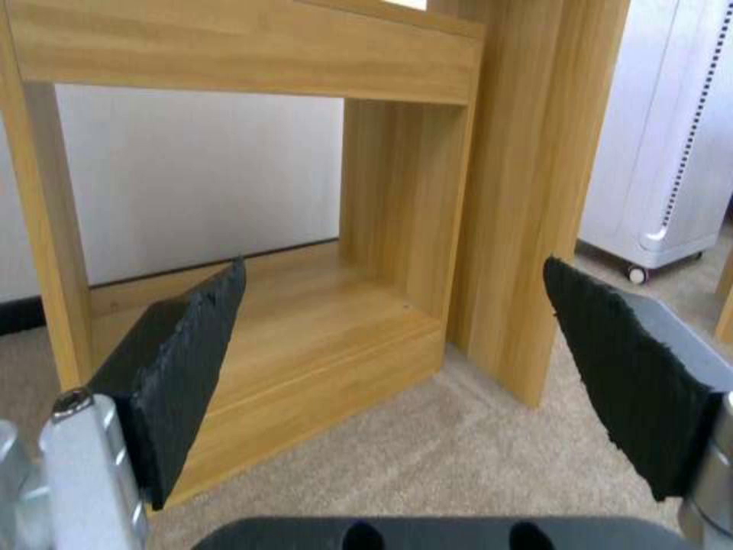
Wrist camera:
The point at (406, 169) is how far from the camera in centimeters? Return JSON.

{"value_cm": 72.4}

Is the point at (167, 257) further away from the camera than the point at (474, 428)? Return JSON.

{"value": true}

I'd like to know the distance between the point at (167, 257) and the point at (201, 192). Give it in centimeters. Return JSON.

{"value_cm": 13.6}

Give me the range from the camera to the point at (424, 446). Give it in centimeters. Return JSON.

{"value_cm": 58.9}

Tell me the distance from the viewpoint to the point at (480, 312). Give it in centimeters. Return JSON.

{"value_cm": 73.4}

